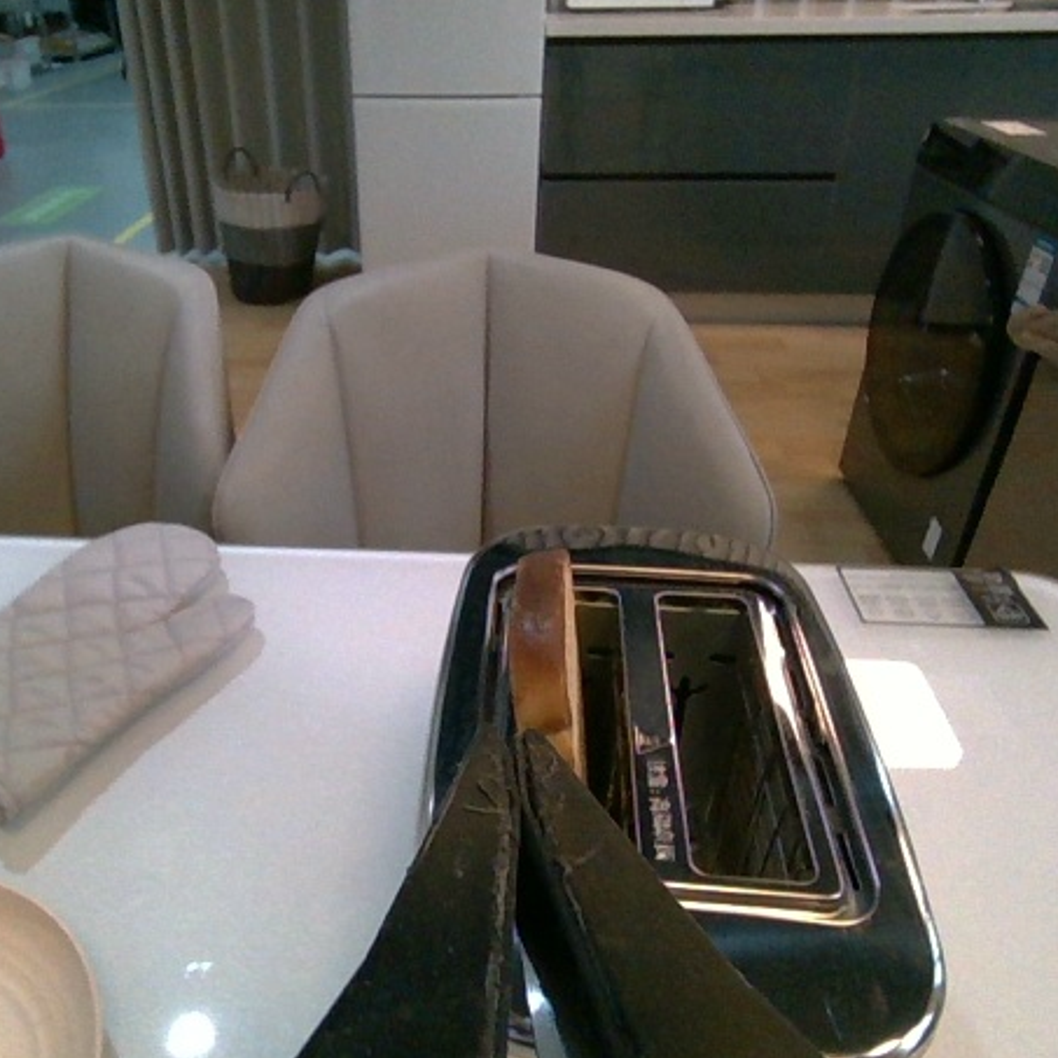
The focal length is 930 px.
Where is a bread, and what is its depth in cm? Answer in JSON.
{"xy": [543, 666], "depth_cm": 30.7}
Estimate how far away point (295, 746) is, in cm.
58.2
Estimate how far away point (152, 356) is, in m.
0.916
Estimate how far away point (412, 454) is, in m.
0.899
